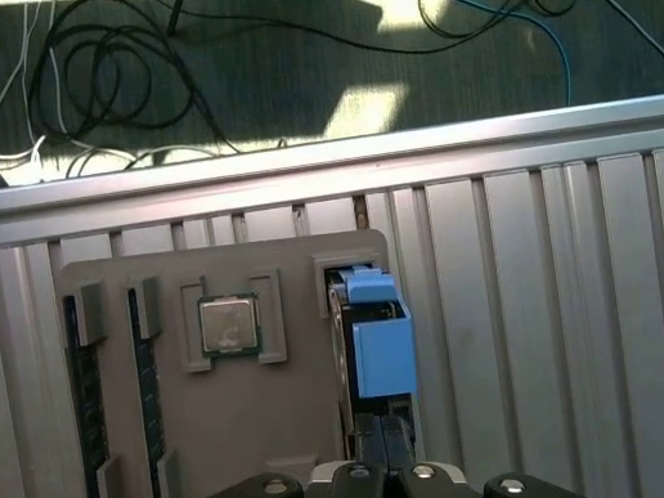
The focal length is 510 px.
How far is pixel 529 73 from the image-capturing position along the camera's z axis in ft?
3.85

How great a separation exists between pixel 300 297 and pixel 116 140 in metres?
1.01

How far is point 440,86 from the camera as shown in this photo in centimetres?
117.4

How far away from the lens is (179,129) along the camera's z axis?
1.17m

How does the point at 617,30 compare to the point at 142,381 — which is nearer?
the point at 142,381

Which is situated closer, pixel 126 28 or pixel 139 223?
pixel 139 223

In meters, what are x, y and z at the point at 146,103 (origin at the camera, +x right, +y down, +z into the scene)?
(-0.425, -0.333, 1.173)

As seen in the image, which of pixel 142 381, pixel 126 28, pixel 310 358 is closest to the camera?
pixel 142 381

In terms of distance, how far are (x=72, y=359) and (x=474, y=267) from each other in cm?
25.4

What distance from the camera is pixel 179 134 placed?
1.17 metres

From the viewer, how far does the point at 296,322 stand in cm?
32.7

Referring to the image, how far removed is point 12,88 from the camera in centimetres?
117.2

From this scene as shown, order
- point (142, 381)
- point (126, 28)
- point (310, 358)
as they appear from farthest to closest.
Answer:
point (126, 28) → point (310, 358) → point (142, 381)

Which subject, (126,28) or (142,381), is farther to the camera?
(126,28)

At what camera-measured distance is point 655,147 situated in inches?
13.13

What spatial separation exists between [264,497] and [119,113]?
1225mm

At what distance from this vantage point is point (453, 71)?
3.847 ft

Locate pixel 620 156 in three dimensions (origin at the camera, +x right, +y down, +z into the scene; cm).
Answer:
(19.7, -6.3, 33.6)

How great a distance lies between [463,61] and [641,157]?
92.5 cm

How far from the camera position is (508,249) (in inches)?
13.26

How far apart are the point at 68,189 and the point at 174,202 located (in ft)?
0.22

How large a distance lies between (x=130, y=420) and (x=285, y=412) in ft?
0.32

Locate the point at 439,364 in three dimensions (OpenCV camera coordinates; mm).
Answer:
(72, 78, 339)
